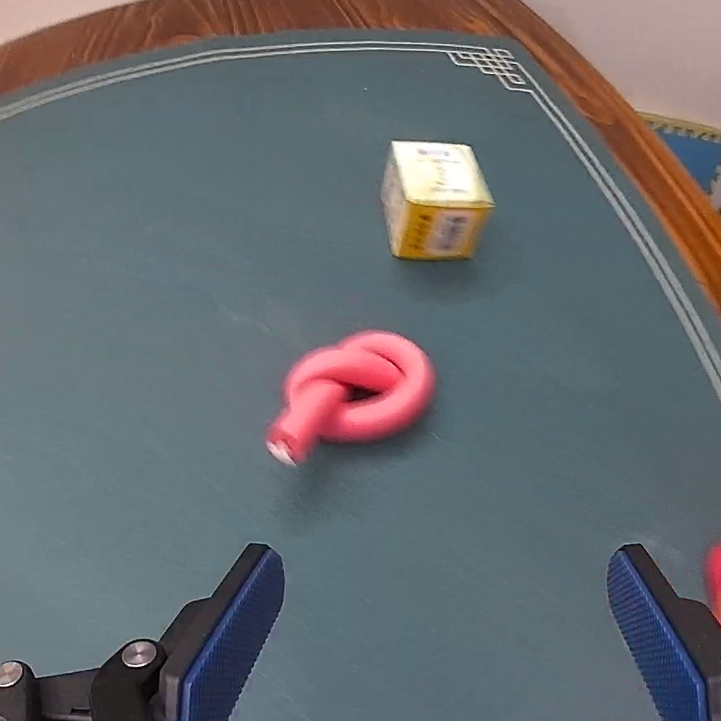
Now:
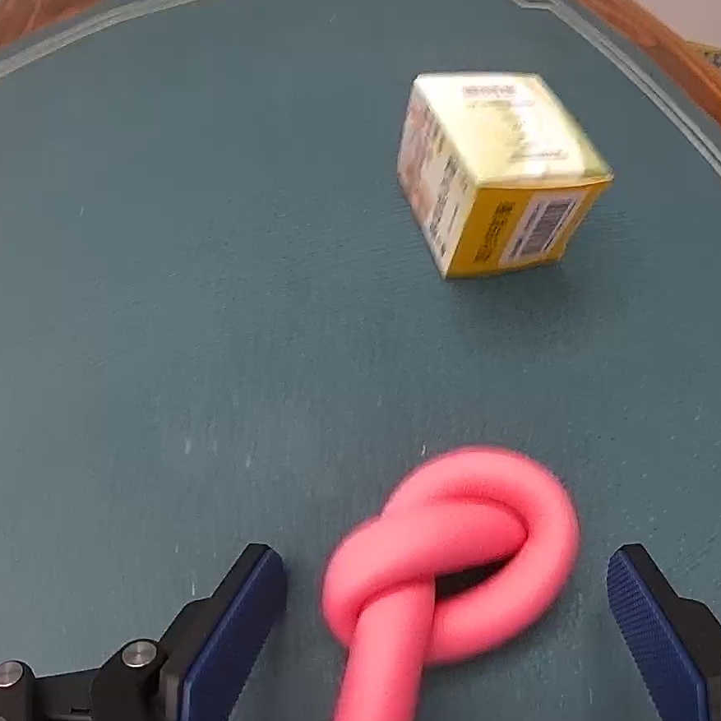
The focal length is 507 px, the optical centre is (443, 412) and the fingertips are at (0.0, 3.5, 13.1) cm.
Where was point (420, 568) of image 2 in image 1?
[335, 374]
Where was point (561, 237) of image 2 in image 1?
[467, 241]
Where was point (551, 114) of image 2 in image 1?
[465, 168]
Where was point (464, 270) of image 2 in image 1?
[406, 254]
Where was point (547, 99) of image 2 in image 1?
[467, 159]
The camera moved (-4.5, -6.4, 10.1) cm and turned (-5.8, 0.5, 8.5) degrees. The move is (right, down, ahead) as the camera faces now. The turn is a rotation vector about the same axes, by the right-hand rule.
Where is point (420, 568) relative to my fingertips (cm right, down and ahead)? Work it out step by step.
In image 1: (335, 374)
Lens distortion: small
Corrected for the turn = (335, 374) rotated by (5.8, -0.5, -8.5) degrees = (321, 339)
Parallax in y = 339 - 568 = -229 px
Pixels from centre = 339 - 412 = -73 px
Depth = (focal length * move down - pixels from centre * move ahead) / parallax = (507 * (-6.4) - (-73) * 10.1) / (-229) = (-3244.8 - (-737.3)) / (-229) = -2507.5 / (-229) = 10.9 cm
Right of the camera = (x - centre x) * depth / focal length = (420 - 443) * 10.9 / 507 = -0.5 cm
Down from the camera = (y - centre y) * depth / focal length = (568 - 412) * 10.9 / 507 = 3.4 cm
Offset = (right, down, depth) - fingertips = (-0.5, 3.4, 10.9) - (0.0, 3.5, 13.1) = (-0.5, -0.1, -2.2) cm
Would the fingertips close on that exact spot? yes
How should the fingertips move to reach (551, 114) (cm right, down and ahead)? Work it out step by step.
In image 1: (465, 168)
Lens distortion: too large to triangulate
Estimated depth ~ 13.7 cm
Right of the camera ~ 3.4 cm
Down from the camera ~ -9.4 cm
Offset = (right, down, depth) - fingertips = (3.4, -9.4, 13.7) - (0.0, 3.5, 13.1) = (3.4, -12.9, 0.6) cm
Would the fingertips close on that exact spot? no
